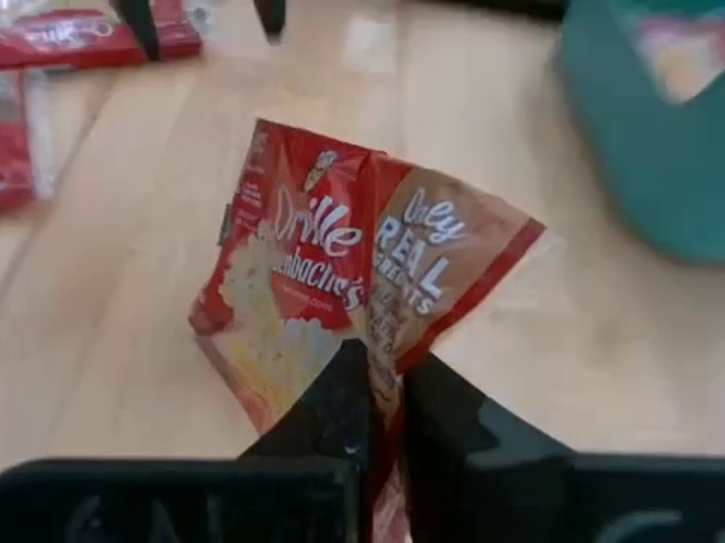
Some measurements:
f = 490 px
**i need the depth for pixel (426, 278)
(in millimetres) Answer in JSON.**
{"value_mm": 95}

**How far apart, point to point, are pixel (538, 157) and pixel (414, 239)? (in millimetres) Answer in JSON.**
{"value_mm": 274}

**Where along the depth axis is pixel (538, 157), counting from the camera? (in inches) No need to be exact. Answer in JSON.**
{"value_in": 13}

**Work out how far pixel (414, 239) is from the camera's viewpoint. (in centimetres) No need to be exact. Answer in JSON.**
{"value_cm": 10}

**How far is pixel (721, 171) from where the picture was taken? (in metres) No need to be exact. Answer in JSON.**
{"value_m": 0.26}

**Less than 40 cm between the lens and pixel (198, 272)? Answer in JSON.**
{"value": true}

